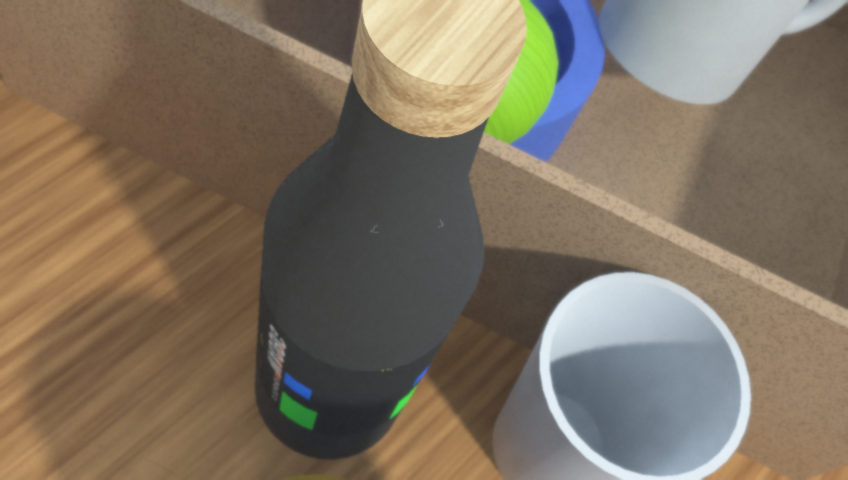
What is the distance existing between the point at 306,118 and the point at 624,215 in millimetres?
113

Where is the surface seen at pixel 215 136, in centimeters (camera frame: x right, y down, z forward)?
(-8.1, -4.0, 35.3)

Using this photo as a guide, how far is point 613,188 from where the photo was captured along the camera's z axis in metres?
0.431

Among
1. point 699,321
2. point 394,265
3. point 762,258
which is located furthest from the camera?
point 762,258

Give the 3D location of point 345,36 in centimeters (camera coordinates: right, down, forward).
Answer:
(-3.8, -9.8, 44.0)

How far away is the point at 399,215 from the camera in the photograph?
0.654ft

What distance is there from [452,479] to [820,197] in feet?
0.774

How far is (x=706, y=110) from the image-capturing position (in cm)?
46.1

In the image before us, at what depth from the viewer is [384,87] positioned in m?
0.164

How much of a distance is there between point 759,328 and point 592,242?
0.062m

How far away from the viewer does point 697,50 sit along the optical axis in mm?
374

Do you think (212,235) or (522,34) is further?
(212,235)

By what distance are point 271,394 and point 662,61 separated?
0.211 metres

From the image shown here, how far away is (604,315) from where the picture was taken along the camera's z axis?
0.319 metres

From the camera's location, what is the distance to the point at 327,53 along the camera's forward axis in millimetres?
434

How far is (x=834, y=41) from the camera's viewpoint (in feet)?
1.637

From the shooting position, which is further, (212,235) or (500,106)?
(212,235)
